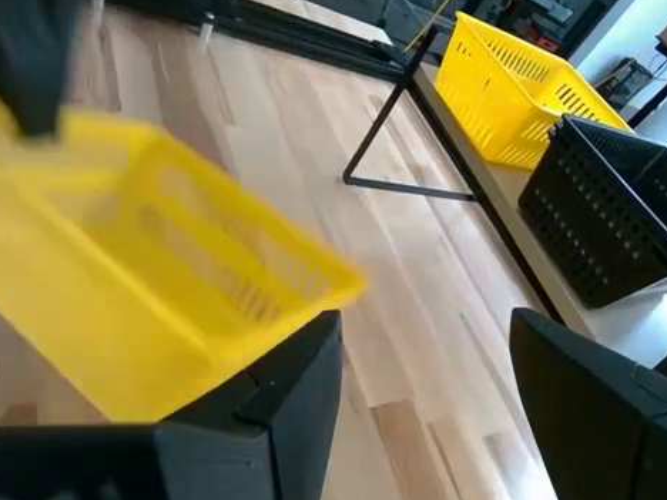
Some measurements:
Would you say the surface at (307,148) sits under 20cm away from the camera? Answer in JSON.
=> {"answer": false}
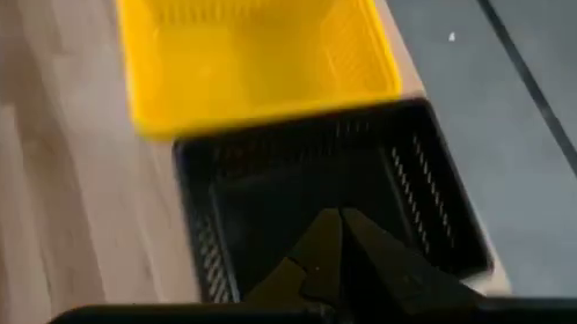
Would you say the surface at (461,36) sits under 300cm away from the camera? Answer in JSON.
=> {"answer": true}
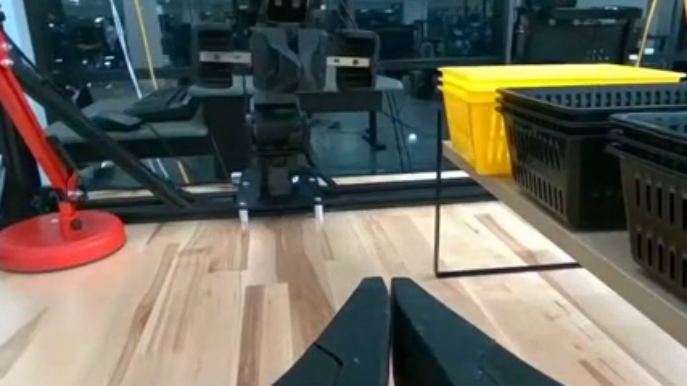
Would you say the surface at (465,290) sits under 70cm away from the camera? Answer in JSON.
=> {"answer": true}
